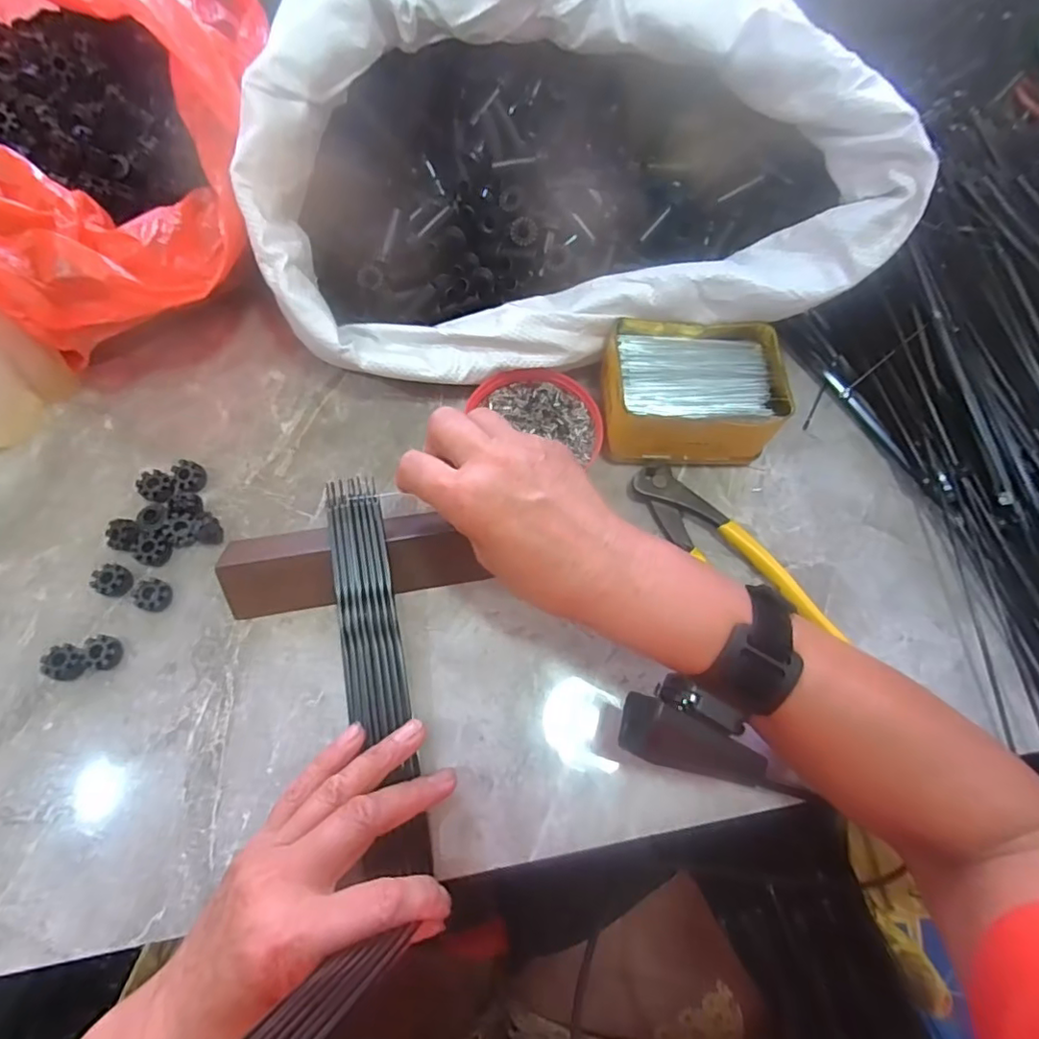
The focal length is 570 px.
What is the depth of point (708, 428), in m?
0.359
